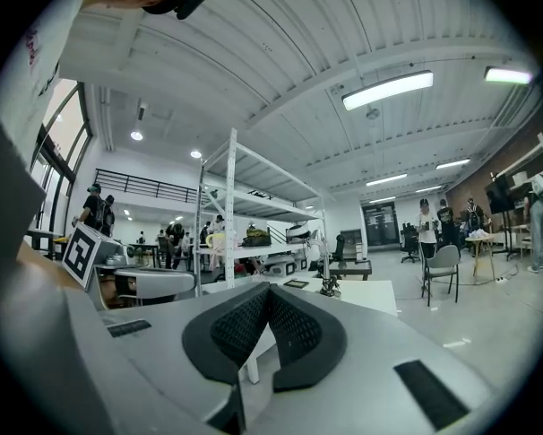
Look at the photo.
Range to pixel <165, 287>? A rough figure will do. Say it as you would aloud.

thirteen centimetres

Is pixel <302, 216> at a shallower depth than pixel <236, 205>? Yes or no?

no

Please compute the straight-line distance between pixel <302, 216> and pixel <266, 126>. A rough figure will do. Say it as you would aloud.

one hundred fifty-eight centimetres

